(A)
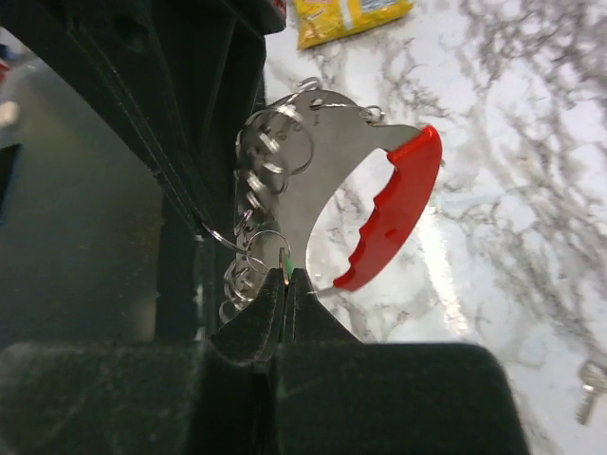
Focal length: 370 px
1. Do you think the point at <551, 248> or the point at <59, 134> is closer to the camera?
The point at <551, 248>.
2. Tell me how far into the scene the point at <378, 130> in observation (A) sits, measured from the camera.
14.5 cm.
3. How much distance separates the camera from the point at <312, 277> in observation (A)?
41.3 cm.
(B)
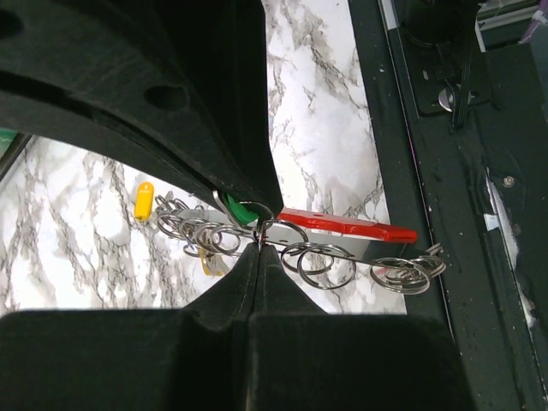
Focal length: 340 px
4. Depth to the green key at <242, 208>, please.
12.5 cm.
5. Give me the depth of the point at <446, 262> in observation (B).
32.3 cm.
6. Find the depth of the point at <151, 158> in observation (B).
9.3 cm.
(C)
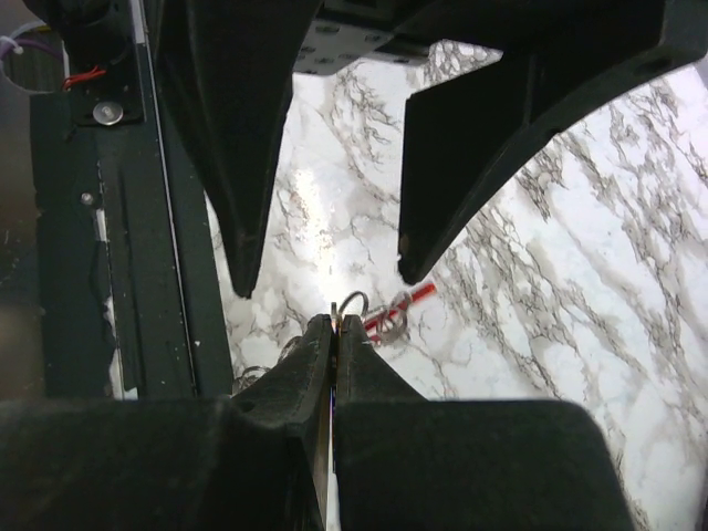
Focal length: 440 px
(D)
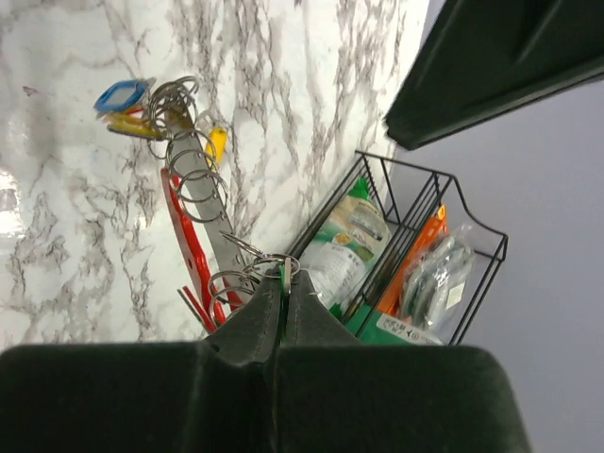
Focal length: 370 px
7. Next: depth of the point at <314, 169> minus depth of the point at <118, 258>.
18.8 cm.
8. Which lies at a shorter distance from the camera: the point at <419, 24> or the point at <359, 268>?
The point at <359, 268>.
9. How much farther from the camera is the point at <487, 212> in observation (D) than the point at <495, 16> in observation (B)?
29.2 cm.
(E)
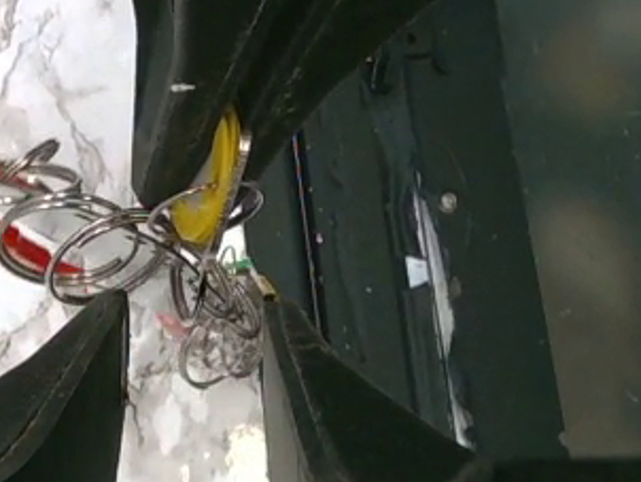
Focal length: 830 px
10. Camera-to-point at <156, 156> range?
12.4 cm.
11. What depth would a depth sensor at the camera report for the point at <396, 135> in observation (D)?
10.9 cm.
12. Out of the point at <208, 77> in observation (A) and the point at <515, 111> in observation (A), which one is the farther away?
The point at <515, 111> in observation (A).
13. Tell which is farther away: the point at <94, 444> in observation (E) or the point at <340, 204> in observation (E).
The point at <340, 204> in observation (E).
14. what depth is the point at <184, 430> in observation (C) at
3.2 cm.
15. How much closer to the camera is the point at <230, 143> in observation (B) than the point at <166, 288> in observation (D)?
31.9 cm.
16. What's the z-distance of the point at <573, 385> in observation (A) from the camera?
30.7 cm.
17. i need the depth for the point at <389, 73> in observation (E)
46.3 cm.
